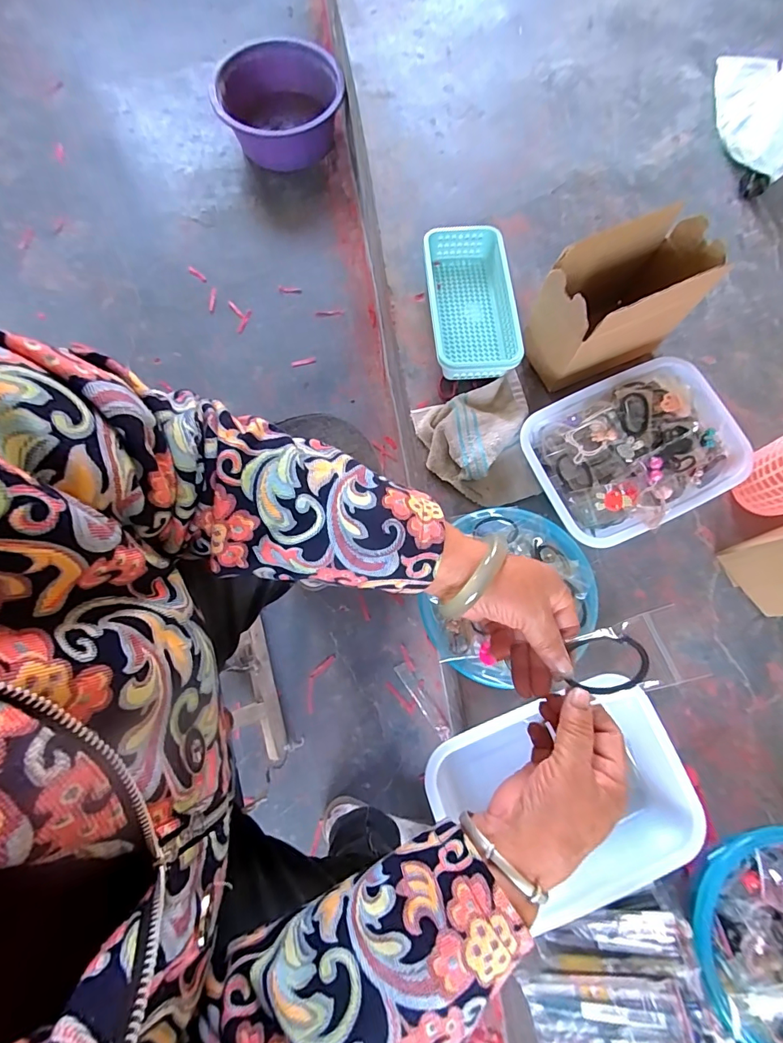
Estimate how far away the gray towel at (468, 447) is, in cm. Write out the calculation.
Edges: (467, 392), (504, 505)
True size ≈ 18.1 cm
Apparent size = √((504 − 467)² + (505 − 392)²) = 119 px
Focal length ≈ 440 px
Depth = focal length × true size ÷ apparent size = 440 × 18.1 ÷ 119 = 66.9 cm
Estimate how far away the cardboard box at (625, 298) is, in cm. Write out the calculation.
Edges: (524, 342), (725, 251)
True size ≈ 31.8 cm
Apparent size = √((725 − 524)² + (342 − 251)²) = 221 px
Depth = focal length × true size ÷ apparent size = 440 × 31.8 ÷ 221 = 63.3 cm
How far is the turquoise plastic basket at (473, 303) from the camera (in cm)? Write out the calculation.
Edges: (461, 226), (484, 379)
True size ≈ 25.0 cm
Apparent size = √((484 − 461)² + (379 − 226)²) = 155 px
Depth = focal length × true size ÷ apparent size = 440 × 25.0 ÷ 155 = 71.0 cm
